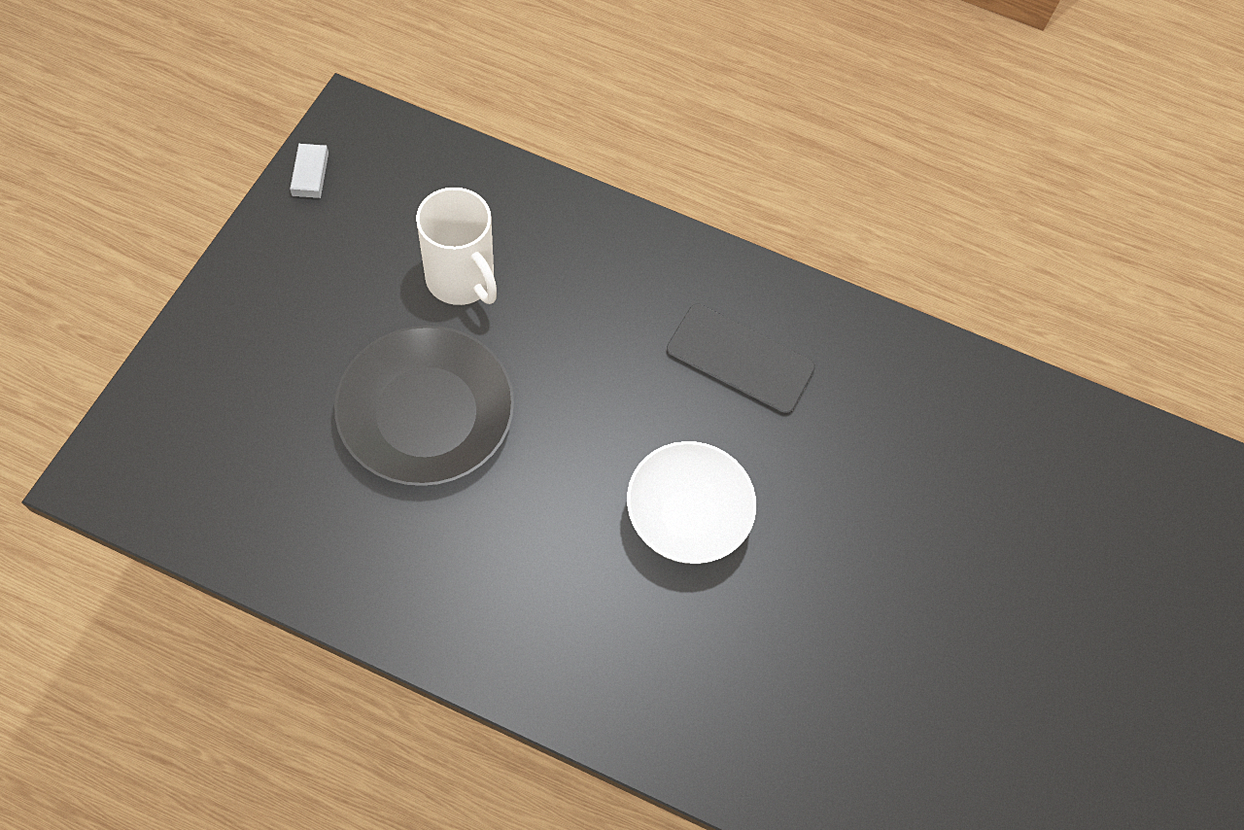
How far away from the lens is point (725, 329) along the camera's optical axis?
1.315m

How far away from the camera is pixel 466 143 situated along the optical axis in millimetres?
1409

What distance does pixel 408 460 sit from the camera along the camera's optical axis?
4.006ft

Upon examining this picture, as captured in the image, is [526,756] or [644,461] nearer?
[644,461]

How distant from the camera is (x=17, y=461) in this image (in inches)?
76.64

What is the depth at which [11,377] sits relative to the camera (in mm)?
2010

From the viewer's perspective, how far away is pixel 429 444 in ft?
4.047

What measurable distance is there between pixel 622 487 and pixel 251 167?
1.346 metres

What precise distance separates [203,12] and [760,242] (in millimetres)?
1240

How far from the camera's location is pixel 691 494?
4.039 feet

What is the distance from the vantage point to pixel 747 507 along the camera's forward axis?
1.198 meters

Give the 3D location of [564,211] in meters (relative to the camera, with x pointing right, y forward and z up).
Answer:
(-0.069, 1.378, 0.242)

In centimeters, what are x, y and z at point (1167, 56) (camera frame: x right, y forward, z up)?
(118.9, 252.8, 78.0)

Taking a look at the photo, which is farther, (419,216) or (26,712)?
(26,712)

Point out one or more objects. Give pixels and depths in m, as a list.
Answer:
- plate (424,405): 1.252 m
- bowl (691,502): 1.227 m

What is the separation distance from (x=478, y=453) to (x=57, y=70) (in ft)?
5.306

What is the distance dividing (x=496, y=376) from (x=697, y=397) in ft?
0.731

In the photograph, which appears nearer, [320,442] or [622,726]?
[622,726]
